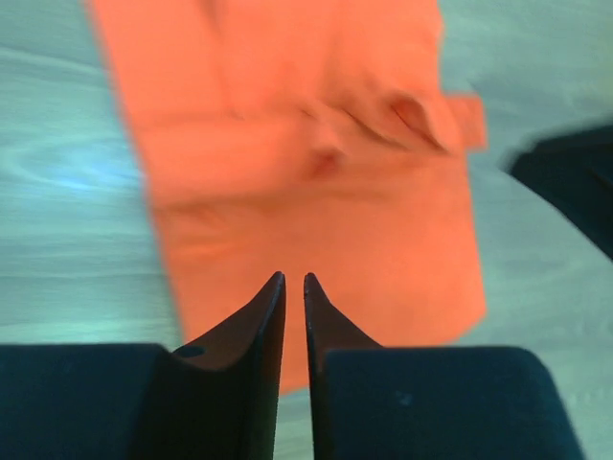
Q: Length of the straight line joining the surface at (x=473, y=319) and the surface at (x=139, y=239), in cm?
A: I'd say 25.9cm.
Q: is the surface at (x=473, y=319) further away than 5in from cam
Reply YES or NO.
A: YES.
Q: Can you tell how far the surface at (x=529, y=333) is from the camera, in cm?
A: Estimated at 33.1cm.
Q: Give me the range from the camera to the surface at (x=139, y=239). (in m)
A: It's roughly 0.221m from the lens.
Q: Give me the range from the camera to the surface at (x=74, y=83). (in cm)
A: Depth: 20.2cm.
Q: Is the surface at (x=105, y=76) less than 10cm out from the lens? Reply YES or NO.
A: NO.
